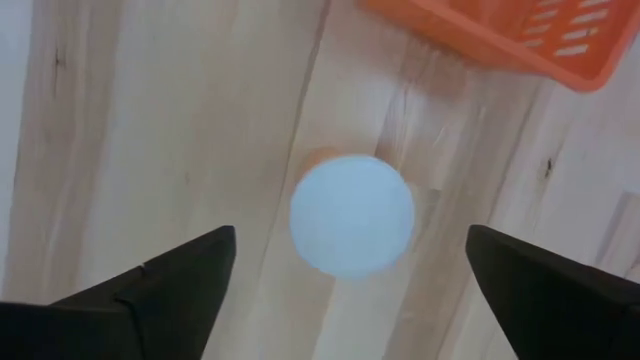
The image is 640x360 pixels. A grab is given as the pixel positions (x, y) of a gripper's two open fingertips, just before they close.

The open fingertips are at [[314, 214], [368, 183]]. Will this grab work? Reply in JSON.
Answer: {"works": false, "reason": "too_narrow"}

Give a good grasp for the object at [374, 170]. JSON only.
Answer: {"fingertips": [[274, 237], [408, 160]]}

